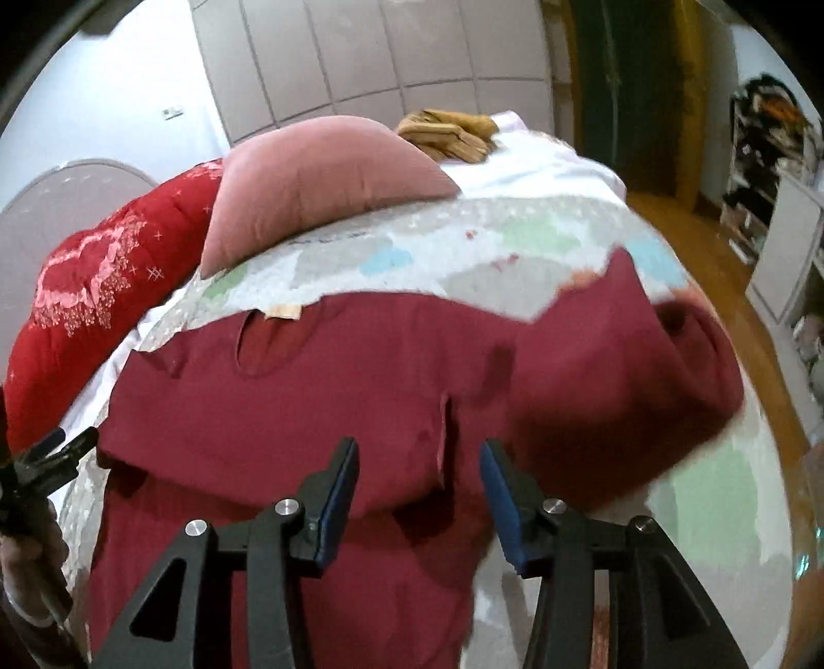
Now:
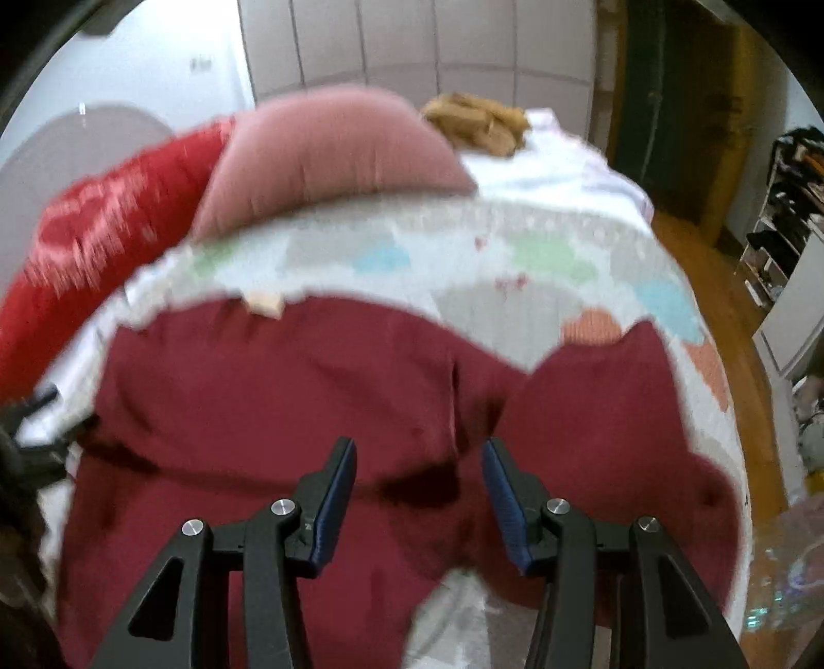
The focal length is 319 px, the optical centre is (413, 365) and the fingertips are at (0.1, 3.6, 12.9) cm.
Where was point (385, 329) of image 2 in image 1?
[402, 311]
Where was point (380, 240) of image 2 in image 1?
[380, 245]
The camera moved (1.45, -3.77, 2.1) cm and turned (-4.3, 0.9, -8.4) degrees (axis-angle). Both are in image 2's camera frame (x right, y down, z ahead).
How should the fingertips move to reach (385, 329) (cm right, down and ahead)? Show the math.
In image 1: (402, 311)
Lens distortion: small
With the camera's turn undone = (402, 311) rotated by (4.3, -0.9, 8.4) degrees = (407, 285)
Shift in y = 285 - 329 = -44 px
Pixels from centre = 285 - 365 = -80 px
Depth = (focal length × move down - pixels from centre × move ahead) / shift = (319 × (-3.77) - (-80) × 2.1) / (-44) = (-1202.63 - (-168)) / (-44) = -1034.63 / (-44) = 23.5 cm
Right of the camera = (x - centre x) × depth / focal length = (385 - 413) × 23.5 / 319 = -2.1 cm
Down from the camera = (y - centre y) × depth / focal length = (329 - 365) × 23.5 / 319 = -2.7 cm
Offset = (right, down, depth) - fingertips = (-2.1, -2.7, 23.5) - (0.1, 3.6, 12.9) = (-2.2, -6.3, 10.6) cm
Would closing now pinch that exact spot? no
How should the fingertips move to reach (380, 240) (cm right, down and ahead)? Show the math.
In image 1: (380, 245)
Lens distortion: small
With the camera's turn undone = (380, 245) rotated by (4.3, -0.9, 8.4) degrees = (394, 213)
Shift in y = 213 - 240 = -27 px
Pixels from centre = 213 - 365 = -152 px
Depth = (focal length × move down - pixels from centre × move ahead) / shift = (319 × (-3.77) - (-152) × 2.1) / (-27) = (-1202.63 - (-319.2)) / (-27) = -883.43 / (-27) = 32.7 cm
Right of the camera ≈ -3.6 cm
Down from the camera ≈ -13.6 cm
Offset = (right, down, depth) - fingertips = (-3.6, -13.6, 32.7) - (0.1, 3.6, 12.9) = (-3.7, -17.2, 19.8) cm
Would closing now pinch that exact spot? no
